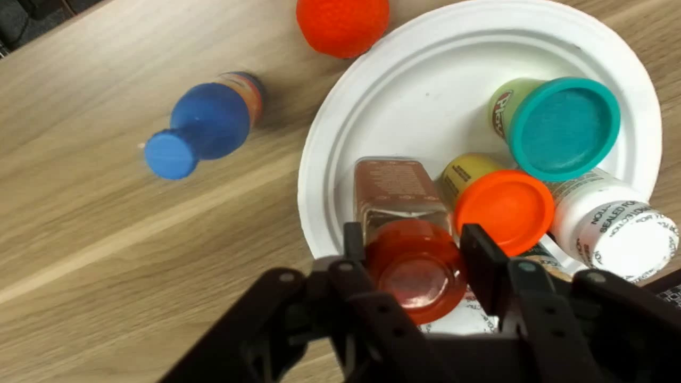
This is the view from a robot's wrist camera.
> Could you tell me how far apart point (x=370, y=269) and point (x=459, y=140) really are?
(A) 0.231 metres (B) 0.126 metres
(B)
> Estimate depth: point (x=370, y=269).
(A) 0.084 metres (B) 0.155 metres
(B)
> Tell me which of point (x=157, y=226) and point (x=536, y=281) sits nearer to the lens.
(A) point (x=536, y=281) (B) point (x=157, y=226)
(A)
> which is nearer, point (x=459, y=140) or point (x=542, y=352)
(A) point (x=542, y=352) (B) point (x=459, y=140)
(A)
> Which is closest to the camera between point (x=232, y=198) and point (x=333, y=270)?
(A) point (x=333, y=270) (B) point (x=232, y=198)
(A)
